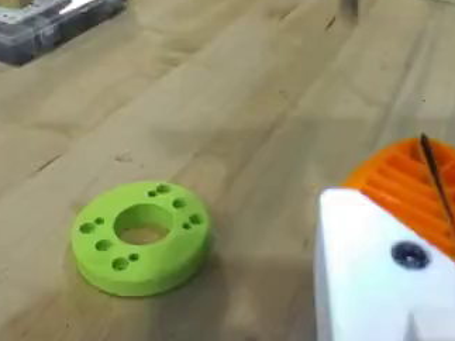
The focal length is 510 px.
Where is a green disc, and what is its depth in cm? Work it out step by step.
Position in the image: (130, 269)
Edge pixels: (71, 238), (209, 238)
Apparent size = 209 − 71 = 138 px
True size ≈ 8.4 cm
Distance from the camera = focal length × true size / apparent size = 510 × 8.4 / 138 = 31.0 cm
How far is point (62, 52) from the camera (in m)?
0.533
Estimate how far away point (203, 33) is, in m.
0.608
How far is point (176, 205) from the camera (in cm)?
35.7
